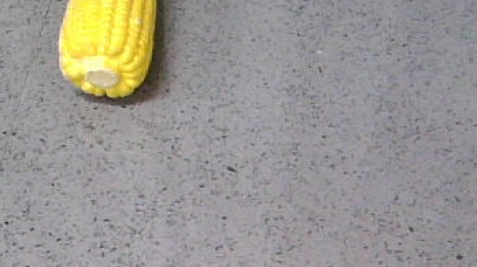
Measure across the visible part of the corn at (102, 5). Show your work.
Physical size: about 4.9 cm
Endpoints: (69, 2), (155, 10)
Size in the image = sqrt((155 - 69)^2 + (10 - 2)^2) = 86 px
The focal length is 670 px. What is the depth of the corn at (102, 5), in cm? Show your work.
Distance from the camera = focal length * physical size / size in the image = 670 * 4.9 / 86 = 38.2 cm
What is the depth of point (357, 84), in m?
0.409
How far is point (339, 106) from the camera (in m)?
0.397
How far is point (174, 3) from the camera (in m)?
0.453
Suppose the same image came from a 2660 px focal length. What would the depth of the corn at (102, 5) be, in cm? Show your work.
Distance from the camera = focal length * physical size / size in the image = 2660 * 4.9 / 86 = 151.6 cm
